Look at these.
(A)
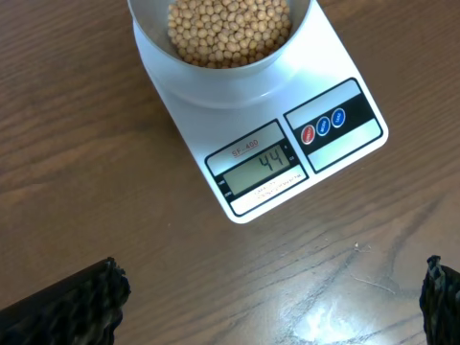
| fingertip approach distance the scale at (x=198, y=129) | 166 millimetres |
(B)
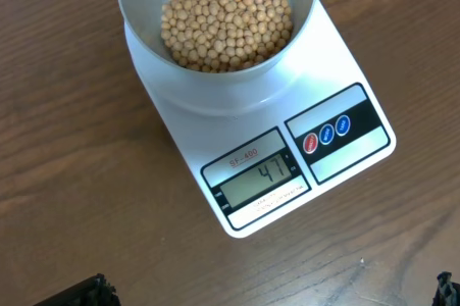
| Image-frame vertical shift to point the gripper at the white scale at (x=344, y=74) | Up |
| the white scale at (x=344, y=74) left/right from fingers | Right: 52 millimetres |
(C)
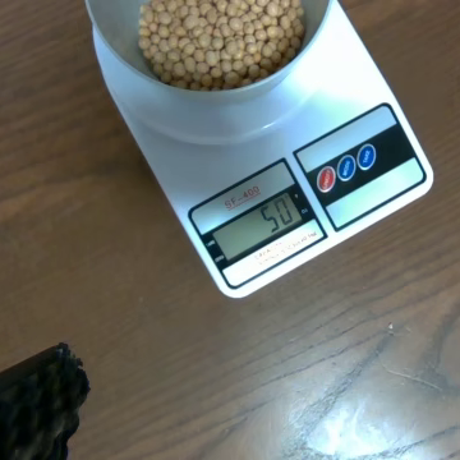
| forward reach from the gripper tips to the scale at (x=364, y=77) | 200 millimetres |
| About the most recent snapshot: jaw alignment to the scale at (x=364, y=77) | Right: 49 millimetres / up: 45 millimetres |
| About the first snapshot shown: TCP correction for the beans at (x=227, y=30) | Left: 35 millimetres / up: 66 millimetres |
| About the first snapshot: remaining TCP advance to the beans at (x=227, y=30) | 172 millimetres |
